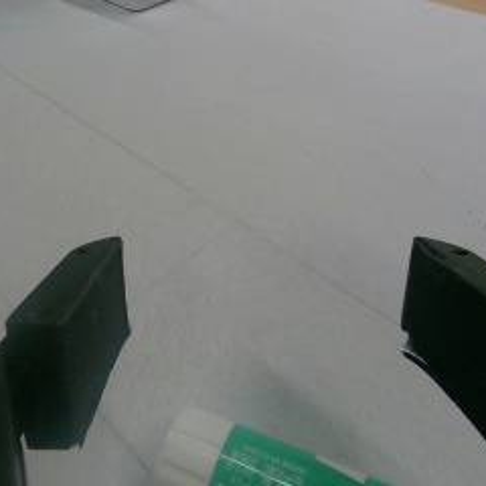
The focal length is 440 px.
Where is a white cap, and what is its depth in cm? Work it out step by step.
Position in the image: (189, 454)
Opposite edges: (164, 440), (214, 462)
Size in pixels = sqrt((214 - 164)**2 + (462 - 440)**2) = 55 px
True size ~ 1.4 cm
Depth = focal length * true size / size in pixels = 440 * 1.4 / 55 = 11.2 cm
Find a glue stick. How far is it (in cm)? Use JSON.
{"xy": [215, 452], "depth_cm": 10.8}
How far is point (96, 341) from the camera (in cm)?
8.1
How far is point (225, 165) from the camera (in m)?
0.226
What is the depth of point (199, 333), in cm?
16.1
